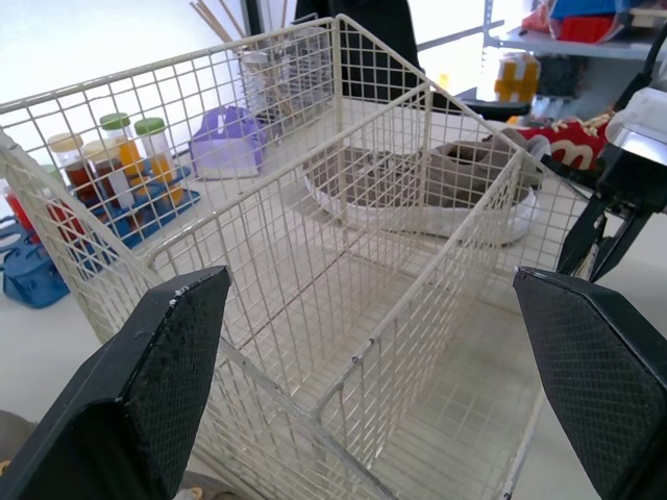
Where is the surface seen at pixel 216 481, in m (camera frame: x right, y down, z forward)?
(-0.071, 0.141, 0.242)

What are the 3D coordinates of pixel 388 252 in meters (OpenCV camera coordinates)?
(0.053, 0.006, 0.414)

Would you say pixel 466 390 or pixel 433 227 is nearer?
pixel 466 390

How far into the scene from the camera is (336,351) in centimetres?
33.0

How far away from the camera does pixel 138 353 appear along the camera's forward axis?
0.060 m

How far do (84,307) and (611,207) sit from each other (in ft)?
1.082

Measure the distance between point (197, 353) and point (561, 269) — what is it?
0.271 metres

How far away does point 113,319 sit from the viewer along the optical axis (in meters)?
0.243

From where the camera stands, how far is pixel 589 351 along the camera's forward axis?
70 millimetres

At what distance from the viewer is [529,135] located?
1.815 feet

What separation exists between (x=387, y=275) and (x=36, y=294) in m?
0.353

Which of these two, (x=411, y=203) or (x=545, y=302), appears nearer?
(x=545, y=302)

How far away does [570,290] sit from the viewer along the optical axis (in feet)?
0.257

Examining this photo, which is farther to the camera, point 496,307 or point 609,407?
point 496,307

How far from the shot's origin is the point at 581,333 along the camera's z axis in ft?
0.239

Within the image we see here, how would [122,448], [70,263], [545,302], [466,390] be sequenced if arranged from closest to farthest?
[122,448] < [545,302] < [70,263] < [466,390]

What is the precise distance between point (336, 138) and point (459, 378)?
195 mm

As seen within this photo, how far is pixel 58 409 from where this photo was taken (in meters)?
0.055

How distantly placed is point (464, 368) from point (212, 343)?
0.870 ft

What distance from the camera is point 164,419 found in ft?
0.211

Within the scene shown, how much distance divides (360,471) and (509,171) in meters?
0.218

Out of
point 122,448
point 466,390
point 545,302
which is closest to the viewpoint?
point 122,448

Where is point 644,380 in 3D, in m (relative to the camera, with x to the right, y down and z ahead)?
(0.045, 0.020, 0.059)
